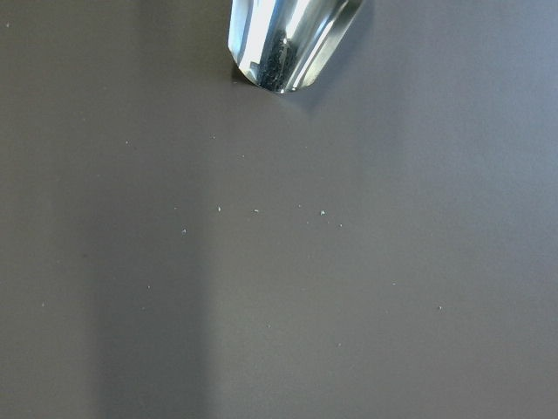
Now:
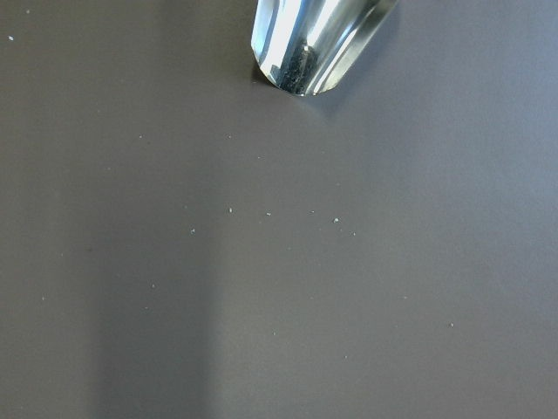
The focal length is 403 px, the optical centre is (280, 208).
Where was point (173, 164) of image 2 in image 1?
[160, 167]
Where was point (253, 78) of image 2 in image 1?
[233, 79]
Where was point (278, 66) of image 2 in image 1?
[257, 63]
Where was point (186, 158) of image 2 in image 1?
[172, 160]
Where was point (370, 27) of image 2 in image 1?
[345, 20]
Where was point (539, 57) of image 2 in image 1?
[513, 41]
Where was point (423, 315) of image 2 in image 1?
[412, 300]
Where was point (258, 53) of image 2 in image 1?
[236, 53]
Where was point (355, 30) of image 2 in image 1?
[331, 22]
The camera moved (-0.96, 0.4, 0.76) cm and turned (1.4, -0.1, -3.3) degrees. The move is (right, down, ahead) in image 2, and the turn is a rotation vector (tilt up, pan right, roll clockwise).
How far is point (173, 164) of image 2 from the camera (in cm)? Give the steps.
Match in image 1: (160, 167)
Lens distortion: small
Without the rotation = (160, 167) rotated by (-1.4, 0.1, 3.3) degrees = (163, 170)
Shift in x = 163 - 173 = -10 px
Pixels from centre = 163 - 280 = -117 px
Depth = (focal length * move right - pixels from centre * move ahead) / shift = (403 * (-0.96) - (-117) * 0.76) / (-10) = (-386.88 - (-88.92)) / (-10) = -297.96 / (-10) = 29.8 cm
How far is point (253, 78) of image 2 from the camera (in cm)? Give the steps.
Match in image 1: (233, 79)
Lens distortion: small
Without the rotation = (233, 79) rotated by (-1.4, 0.1, 3.3) degrees = (241, 87)
Shift in x = 241 - 253 = -12 px
Pixels from centre = 241 - 280 = -39 px
Depth = (focal length * move right - pixels from centre * move ahead) / shift = (403 * (-0.96) - (-39) * 0.76) / (-12) = (-386.88 - (-29.64)) / (-12) = -357.24 / (-12) = 29.8 cm
